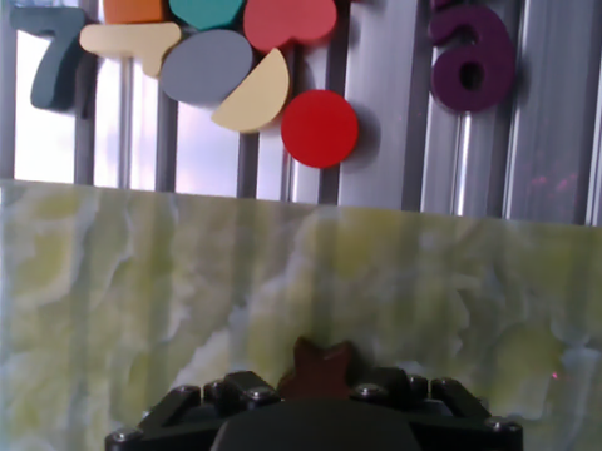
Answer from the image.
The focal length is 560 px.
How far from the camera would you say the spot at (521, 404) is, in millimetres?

269

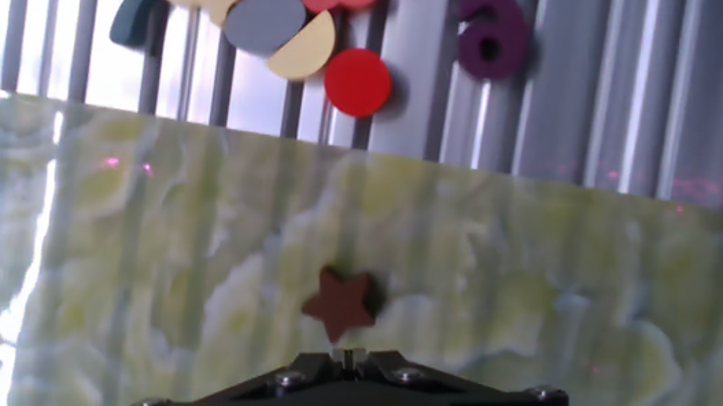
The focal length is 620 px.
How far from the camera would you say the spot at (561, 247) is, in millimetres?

334

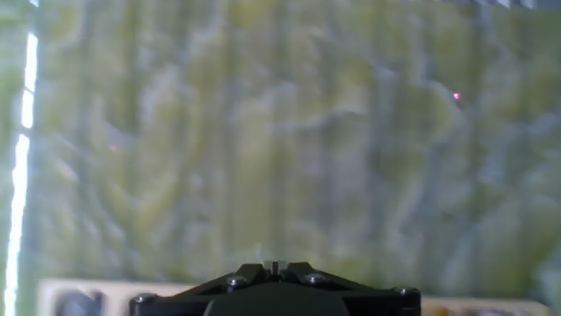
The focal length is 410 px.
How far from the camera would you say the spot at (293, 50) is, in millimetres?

332

